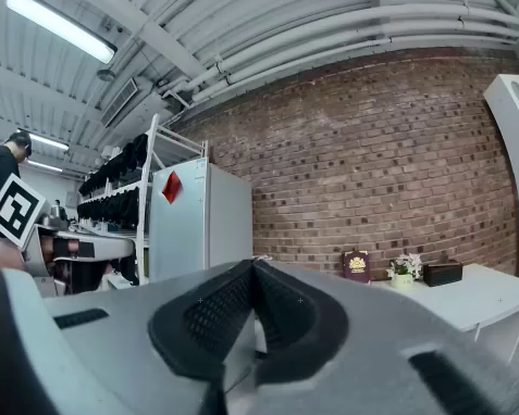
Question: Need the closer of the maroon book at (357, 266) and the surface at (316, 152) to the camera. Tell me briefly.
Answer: the maroon book at (357, 266)

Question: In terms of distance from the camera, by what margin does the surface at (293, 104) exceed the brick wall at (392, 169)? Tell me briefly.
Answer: by 0.334 m

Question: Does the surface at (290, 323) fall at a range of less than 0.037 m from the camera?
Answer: No

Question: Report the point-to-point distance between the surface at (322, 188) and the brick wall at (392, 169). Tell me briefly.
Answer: Just about 0.500 m.

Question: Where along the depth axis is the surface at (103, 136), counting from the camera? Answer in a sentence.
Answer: The depth is 2.068 m.

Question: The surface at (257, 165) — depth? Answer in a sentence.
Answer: I'd estimate 1.366 m.

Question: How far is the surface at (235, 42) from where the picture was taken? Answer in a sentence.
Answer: I'd estimate 1.139 m.

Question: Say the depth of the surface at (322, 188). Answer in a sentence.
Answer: It's 1.125 m away.

